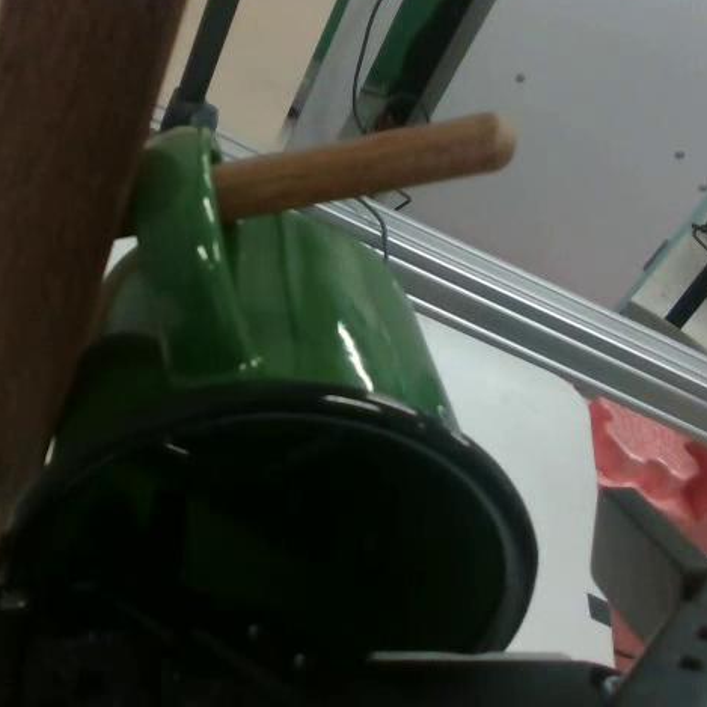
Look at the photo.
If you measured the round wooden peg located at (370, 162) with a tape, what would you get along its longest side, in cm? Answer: 4 centimeters
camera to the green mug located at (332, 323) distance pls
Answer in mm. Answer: 156 millimeters
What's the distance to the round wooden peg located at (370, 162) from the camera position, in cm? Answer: 13 centimeters
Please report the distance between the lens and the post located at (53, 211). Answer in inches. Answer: 5 inches
